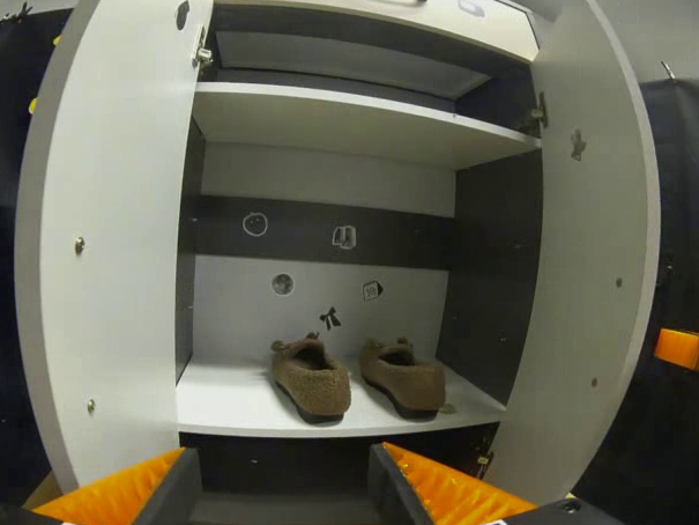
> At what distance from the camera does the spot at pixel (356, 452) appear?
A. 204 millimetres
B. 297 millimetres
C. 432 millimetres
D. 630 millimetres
D. 630 millimetres
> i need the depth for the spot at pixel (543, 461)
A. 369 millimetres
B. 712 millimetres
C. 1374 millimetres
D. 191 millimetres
A. 369 millimetres
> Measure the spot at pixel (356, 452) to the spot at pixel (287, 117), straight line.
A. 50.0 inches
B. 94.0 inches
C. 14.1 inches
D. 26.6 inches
D. 26.6 inches
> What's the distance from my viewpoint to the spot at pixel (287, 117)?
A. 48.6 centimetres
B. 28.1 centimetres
A. 48.6 centimetres
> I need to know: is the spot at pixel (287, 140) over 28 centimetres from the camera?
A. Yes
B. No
A. Yes
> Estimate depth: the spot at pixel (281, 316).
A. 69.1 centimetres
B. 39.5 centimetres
A. 69.1 centimetres
